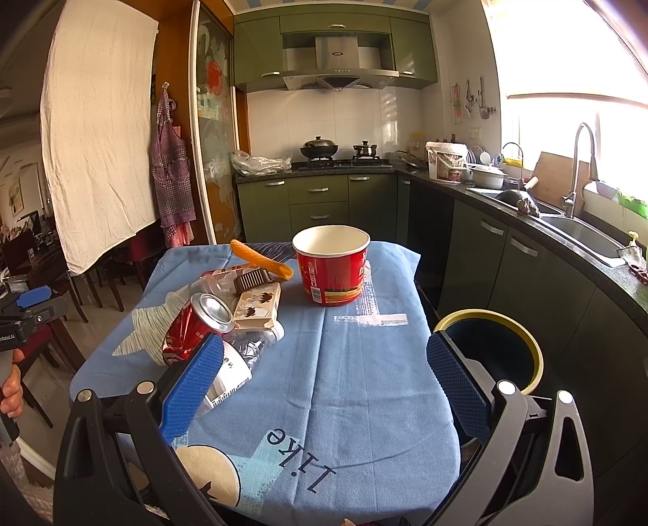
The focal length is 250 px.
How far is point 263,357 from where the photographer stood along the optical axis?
0.330 meters

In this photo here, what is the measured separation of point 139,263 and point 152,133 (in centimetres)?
88.6

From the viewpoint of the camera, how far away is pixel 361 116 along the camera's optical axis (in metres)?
2.059

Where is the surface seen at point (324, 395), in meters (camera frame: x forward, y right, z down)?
(0.270, 0.003, 0.154)

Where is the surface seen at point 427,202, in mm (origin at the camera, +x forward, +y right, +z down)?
(1352, 625, -383)

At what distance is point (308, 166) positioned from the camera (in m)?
1.958

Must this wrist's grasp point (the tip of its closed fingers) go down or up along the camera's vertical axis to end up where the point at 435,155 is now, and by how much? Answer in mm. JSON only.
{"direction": "up", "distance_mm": 639}

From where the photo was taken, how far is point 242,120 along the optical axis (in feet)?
6.284

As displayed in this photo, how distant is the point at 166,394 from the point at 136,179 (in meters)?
1.448

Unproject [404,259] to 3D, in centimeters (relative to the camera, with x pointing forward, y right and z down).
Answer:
(55.9, 19.2, -1.6)

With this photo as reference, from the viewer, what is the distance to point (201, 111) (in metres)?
1.190

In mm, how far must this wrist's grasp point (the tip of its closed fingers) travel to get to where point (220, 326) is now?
180

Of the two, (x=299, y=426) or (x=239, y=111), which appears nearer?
(x=299, y=426)

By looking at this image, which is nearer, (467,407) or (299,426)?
(467,407)

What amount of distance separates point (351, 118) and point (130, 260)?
7.355ft

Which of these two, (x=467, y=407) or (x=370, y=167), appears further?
(x=370, y=167)

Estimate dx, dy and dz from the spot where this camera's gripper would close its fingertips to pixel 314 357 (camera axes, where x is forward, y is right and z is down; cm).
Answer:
(19.8, -1.1, 8.9)

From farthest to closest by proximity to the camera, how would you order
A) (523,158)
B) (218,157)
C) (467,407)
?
(218,157), (523,158), (467,407)

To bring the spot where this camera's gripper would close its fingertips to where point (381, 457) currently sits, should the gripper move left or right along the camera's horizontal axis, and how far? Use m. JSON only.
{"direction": "right", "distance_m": 0.059}

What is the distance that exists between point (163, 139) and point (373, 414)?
1592 millimetres

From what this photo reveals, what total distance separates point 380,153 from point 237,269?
2.182 m

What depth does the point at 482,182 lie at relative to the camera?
108.5 centimetres

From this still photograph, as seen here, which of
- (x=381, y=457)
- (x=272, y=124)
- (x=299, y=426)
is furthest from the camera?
(x=272, y=124)

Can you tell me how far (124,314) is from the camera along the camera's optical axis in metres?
1.542

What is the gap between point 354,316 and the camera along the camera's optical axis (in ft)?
1.316

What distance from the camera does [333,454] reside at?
0.199 m

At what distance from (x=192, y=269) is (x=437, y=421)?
619 mm
